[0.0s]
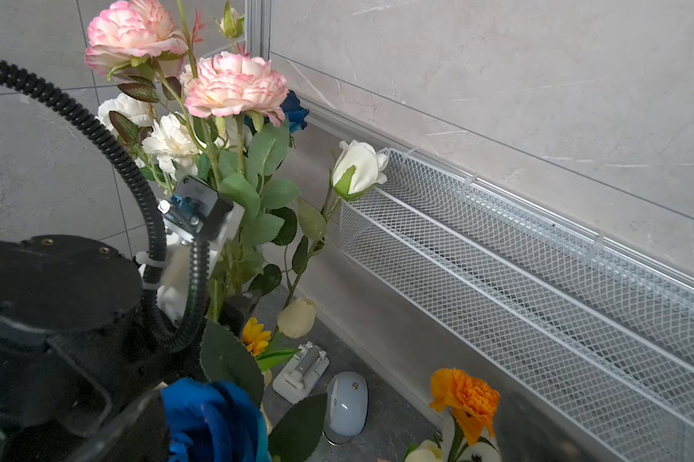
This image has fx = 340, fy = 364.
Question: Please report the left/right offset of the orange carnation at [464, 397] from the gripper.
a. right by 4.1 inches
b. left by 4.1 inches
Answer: a.

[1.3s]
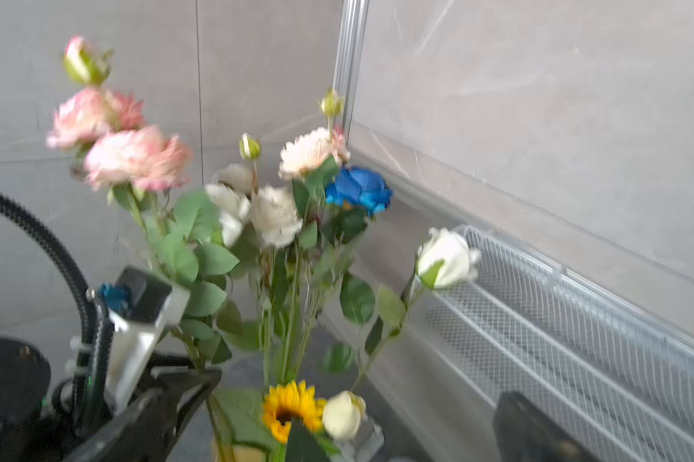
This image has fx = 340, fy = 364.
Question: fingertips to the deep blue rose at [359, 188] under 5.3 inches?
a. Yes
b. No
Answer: b.

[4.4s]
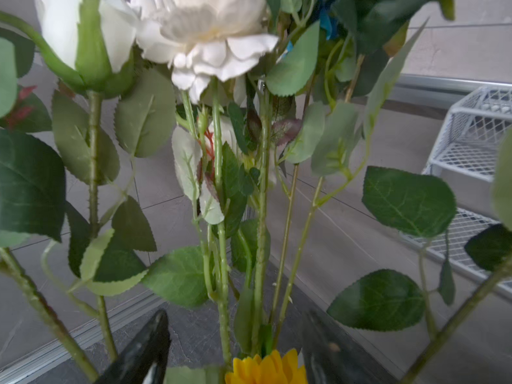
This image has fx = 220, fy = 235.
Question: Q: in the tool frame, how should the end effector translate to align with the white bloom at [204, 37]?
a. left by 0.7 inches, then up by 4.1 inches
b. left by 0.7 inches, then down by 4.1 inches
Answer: a.

